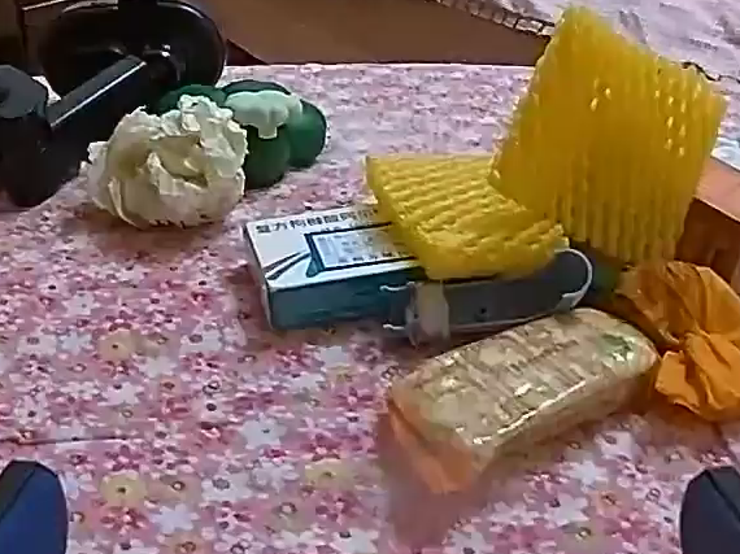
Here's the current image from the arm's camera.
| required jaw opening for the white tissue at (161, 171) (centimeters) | 5 |
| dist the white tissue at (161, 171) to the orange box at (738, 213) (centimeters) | 23 |
